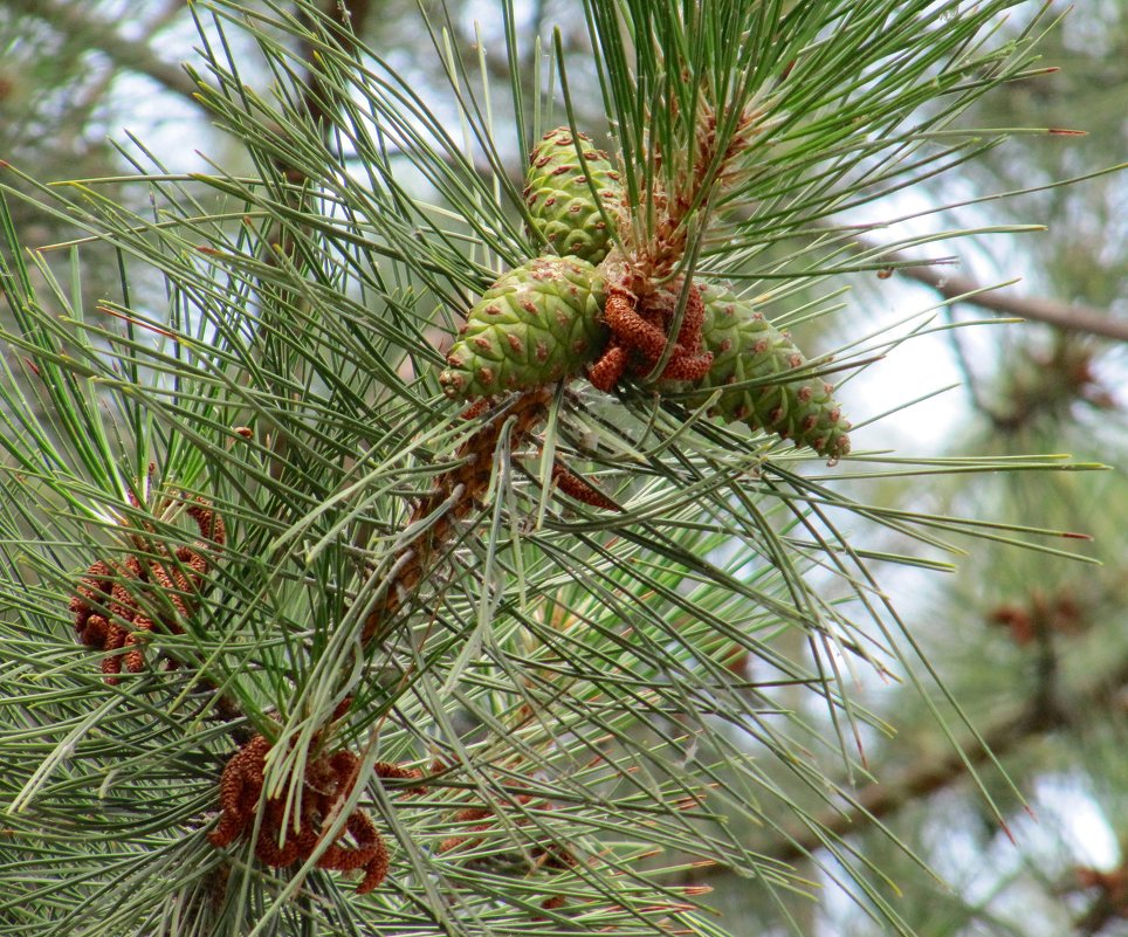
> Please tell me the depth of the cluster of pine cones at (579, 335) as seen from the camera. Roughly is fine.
68 centimetres.
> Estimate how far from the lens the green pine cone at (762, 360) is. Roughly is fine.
69 centimetres.
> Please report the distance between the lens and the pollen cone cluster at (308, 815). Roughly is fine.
70 centimetres.
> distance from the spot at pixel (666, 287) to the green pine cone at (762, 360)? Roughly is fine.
4 centimetres.
